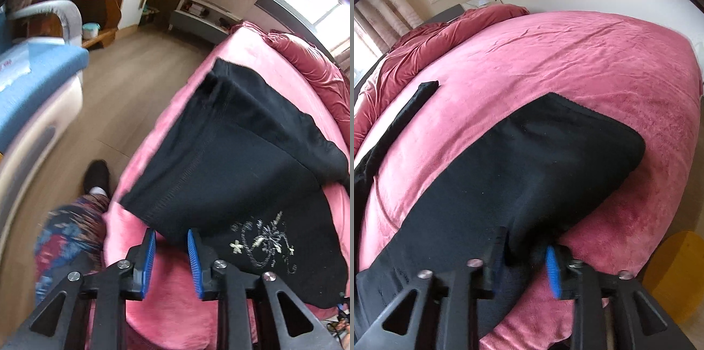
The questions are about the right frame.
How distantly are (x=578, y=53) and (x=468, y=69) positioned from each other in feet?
0.893

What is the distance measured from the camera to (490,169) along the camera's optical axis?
15.8 centimetres

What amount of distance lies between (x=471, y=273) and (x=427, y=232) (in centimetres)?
13.3

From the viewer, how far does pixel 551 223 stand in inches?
4.58

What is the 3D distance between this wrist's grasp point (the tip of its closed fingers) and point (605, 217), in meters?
0.069

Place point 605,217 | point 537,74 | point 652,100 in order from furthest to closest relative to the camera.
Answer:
point 537,74, point 652,100, point 605,217

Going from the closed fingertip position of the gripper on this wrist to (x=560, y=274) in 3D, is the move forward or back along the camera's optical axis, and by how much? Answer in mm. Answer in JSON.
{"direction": "back", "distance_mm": 57}

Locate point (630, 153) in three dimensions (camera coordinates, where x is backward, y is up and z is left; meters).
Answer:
(-0.124, 0.020, -0.087)

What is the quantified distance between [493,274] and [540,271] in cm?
7.0

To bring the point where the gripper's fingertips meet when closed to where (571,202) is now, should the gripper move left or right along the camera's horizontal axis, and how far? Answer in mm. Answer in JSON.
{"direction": "right", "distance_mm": 33}

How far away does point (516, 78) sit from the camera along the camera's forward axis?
269mm

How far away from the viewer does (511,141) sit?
16.3 cm

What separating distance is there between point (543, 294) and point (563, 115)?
168 mm

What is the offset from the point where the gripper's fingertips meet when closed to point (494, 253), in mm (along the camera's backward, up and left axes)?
(44, 4, 15)

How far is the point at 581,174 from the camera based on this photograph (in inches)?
4.66

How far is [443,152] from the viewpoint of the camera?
0.726 ft

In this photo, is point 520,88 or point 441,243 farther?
point 520,88

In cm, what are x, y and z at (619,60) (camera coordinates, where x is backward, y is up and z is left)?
(-25.0, 24.4, -18.9)

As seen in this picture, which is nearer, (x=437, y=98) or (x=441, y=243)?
(x=441, y=243)

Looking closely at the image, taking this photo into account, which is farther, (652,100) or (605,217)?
(652,100)

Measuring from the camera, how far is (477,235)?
133 millimetres

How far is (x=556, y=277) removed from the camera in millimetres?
68

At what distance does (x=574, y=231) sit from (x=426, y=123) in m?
0.333

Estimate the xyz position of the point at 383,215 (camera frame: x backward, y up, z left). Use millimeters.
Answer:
(-211, -68, 264)

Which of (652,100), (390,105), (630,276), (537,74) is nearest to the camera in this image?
(630,276)

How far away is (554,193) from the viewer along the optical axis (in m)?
0.118

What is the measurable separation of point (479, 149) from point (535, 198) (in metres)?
0.091
